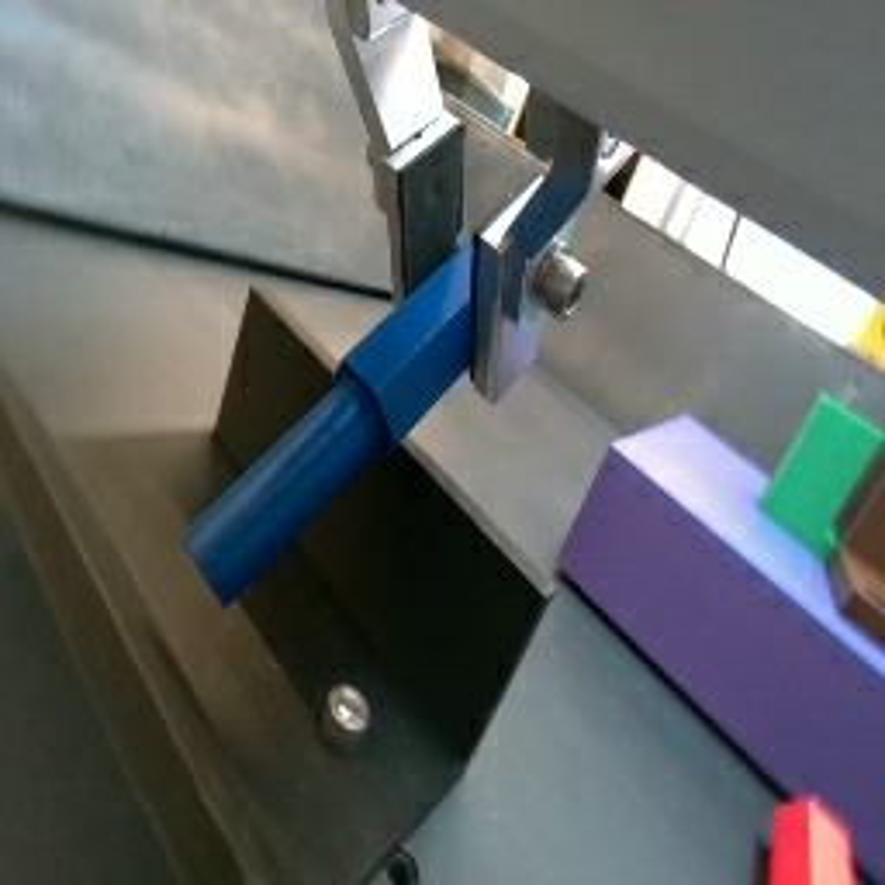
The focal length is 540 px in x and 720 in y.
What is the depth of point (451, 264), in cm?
14.1
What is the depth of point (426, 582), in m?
0.139
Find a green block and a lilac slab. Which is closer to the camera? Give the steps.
Green block: pixel (834, 447), depth ≈ 27.2 cm
Lilac slab: pixel (672, 541), depth ≈ 22.3 cm
Comparison: 22.3 < 27.2
Closer: lilac slab
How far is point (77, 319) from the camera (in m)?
0.211
